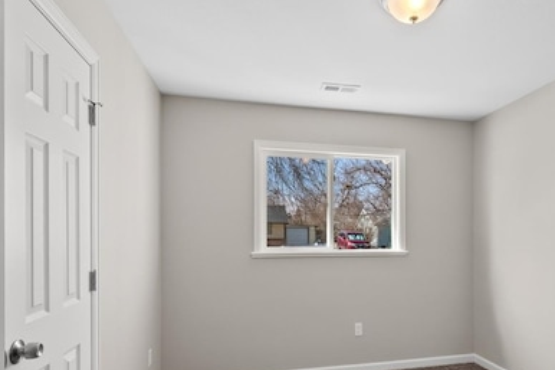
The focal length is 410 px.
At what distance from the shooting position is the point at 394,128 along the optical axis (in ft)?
12.5

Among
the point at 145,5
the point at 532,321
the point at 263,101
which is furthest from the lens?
the point at 263,101

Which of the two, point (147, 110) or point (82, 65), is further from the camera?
point (147, 110)

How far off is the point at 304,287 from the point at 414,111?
1.88 meters

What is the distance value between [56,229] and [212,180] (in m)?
1.93

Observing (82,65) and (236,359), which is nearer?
(82,65)

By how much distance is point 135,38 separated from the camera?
8.81 ft

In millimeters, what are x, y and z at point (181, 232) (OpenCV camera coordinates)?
(-748, 404, 3493)

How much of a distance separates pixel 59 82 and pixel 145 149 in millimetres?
1291

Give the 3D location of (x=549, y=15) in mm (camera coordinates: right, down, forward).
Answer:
(1428, -886, 2064)

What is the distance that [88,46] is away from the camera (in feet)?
6.57

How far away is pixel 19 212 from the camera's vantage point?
144 cm

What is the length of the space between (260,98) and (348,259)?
5.15 ft

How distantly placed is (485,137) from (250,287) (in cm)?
256

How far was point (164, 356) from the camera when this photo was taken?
338 cm

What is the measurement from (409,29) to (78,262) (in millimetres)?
2024

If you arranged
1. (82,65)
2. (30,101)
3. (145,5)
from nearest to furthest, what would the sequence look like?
1. (30,101)
2. (82,65)
3. (145,5)

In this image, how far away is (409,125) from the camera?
12.6ft

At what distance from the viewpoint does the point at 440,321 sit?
3.62m

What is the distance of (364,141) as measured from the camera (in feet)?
12.4

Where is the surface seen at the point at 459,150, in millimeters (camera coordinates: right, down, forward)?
(1793, -339, 3869)

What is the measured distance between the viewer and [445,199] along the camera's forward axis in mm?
3789

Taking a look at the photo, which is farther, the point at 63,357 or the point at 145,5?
the point at 145,5
